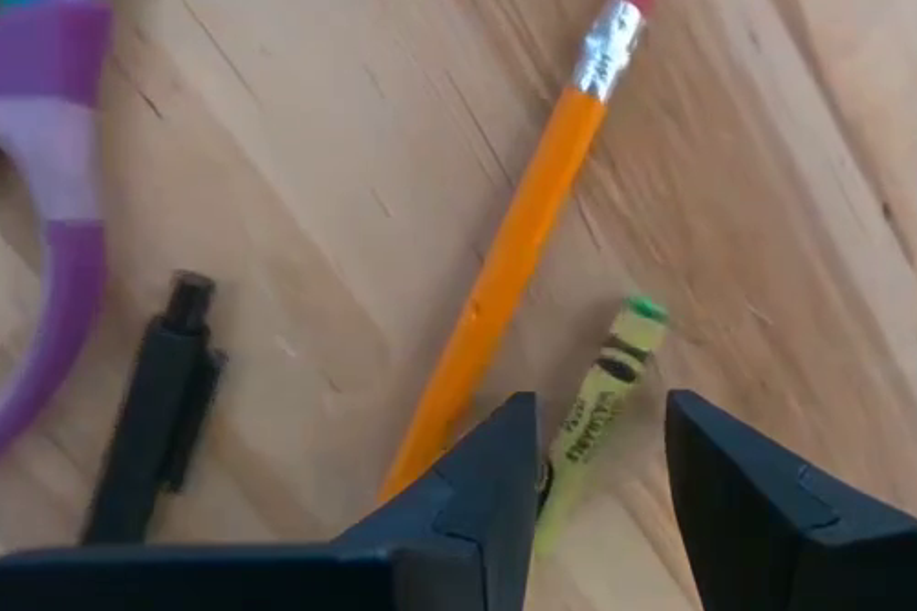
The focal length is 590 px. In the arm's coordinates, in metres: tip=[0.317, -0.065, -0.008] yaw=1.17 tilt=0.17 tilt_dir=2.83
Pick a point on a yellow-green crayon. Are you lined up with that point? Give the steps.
Yellow-green crayon: pixel (603, 407)
Where the gripper would land: (600, 410)
Offset right in the picture ≈ 0.001 m
Offset up in the picture ≈ 0.000 m
Picture right, in the arm's axes = (cos(yaw), sin(yaw)) = (cos(1.17), sin(1.17)) = (0.390, 0.921)
Picture up, in the arm's axes = (-sin(yaw), cos(yaw)) = (-0.921, 0.390)
Move = offset right * picture right + offset up * picture up = 0.001 * (0.390, 0.921) + 0.000 * (-0.921, 0.390) = (0.000, 0.001) m
New position = tip + move = (0.317, -0.065) + (0.000, 0.001) = (0.317, -0.064) m
Distance to move = sqrt(0.000^2 + 0.001^2) = 0.001 m
Lined up (within 0.02 m)? 0.001 < 0.02, so yes
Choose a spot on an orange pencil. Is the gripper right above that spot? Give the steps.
Orange pencil: pixel (518, 257)
Where the gripper would land: (600, 410)
Offset right in the picture ≈ -0.014 m
Offset up in the picture ≈ 0.029 m
Picture right, in the arm's axes = (cos(yaw), sin(yaw)) = (cos(1.17), sin(1.17)) = (0.390, 0.921)
Picture up, in the arm's axes = (-sin(yaw), cos(yaw)) = (-0.921, 0.390)
Move = offset right * picture right + offset up * picture up = -0.014 * (0.390, 0.921) + 0.029 * (-0.921, 0.390) = (-0.032, -0.002) m
New position = tip + move = (0.317, -0.065) + (-0.032, -0.002) = (0.285, -0.067) m
Distance to move = sqrt((-0.032)^2 + (-0.002)^2) = 0.032 m
Lined up (within 0.02 m)? 0.032 >= 0.02, so no
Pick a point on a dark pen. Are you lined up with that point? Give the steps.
Dark pen: pixel (156, 407)
Where the gripper would land: (600, 410)
Offset right in the picture ≈ -0.080 m
Offset up in the picture ≈ 0.002 m
Picture right, in the arm's axes = (cos(yaw), sin(yaw)) = (cos(1.17), sin(1.17)) = (0.390, 0.921)
Picture up, in the arm's axes = (-sin(yaw), cos(yaw)) = (-0.921, 0.390)
Move = offset right * picture right + offset up * picture up = -0.080 * (0.390, 0.921) + 0.002 * (-0.921, 0.390) = (-0.033, -0.073) m
New position = tip + move = (0.317, -0.065) + (-0.033, -0.073) = (0.284, -0.138) m
Distance to move = sqrt((-0.033)^2 + (-0.073)^2) = 0.080 m
Lined up (within 0.02 m)? 0.080 >= 0.02, so no
